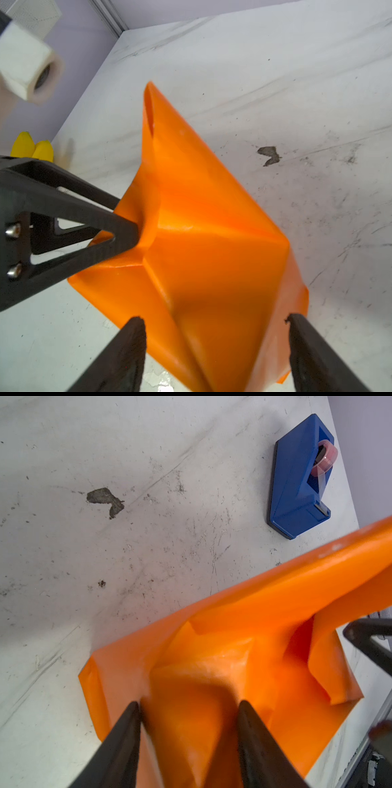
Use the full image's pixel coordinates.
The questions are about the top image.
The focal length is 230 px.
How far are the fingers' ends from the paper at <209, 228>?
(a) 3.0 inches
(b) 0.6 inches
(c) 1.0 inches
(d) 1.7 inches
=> d
